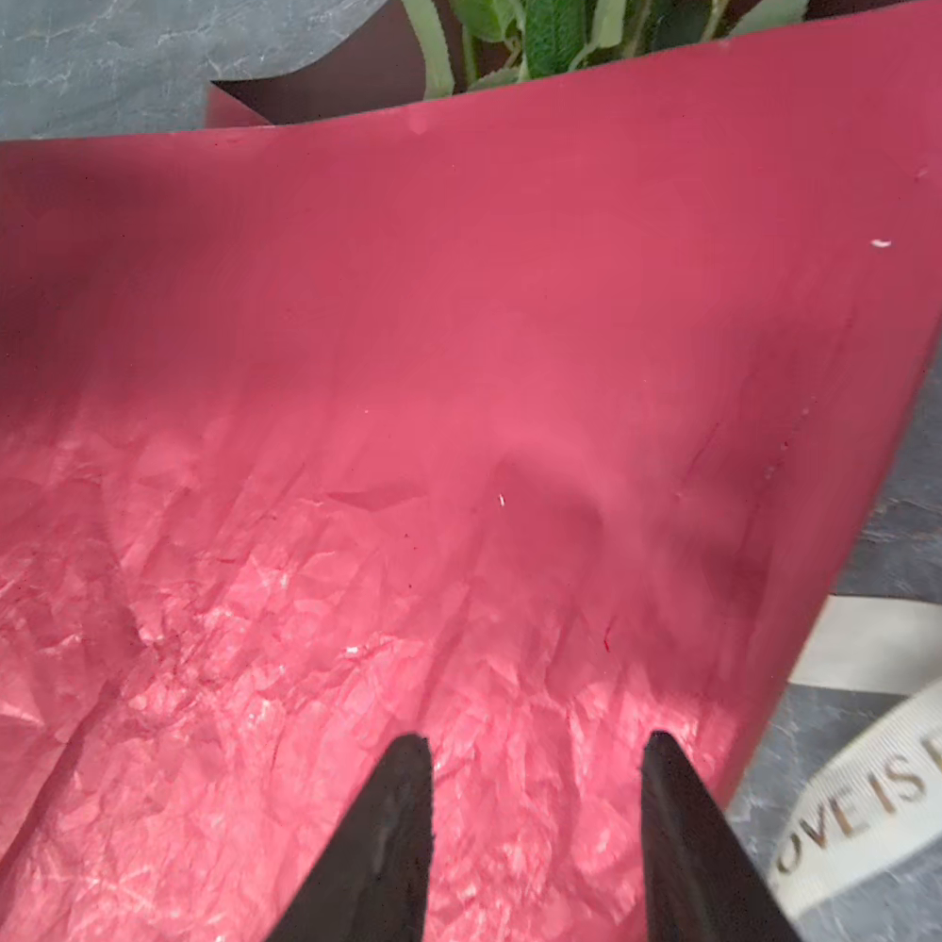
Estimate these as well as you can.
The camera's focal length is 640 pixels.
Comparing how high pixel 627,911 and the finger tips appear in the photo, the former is lower.
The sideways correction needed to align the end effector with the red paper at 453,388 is 1.9 centimeters to the left.
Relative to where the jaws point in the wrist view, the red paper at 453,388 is 1.9 centimeters up.
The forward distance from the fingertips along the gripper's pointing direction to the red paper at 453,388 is 9.0 centimeters.
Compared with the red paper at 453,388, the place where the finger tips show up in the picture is lower.
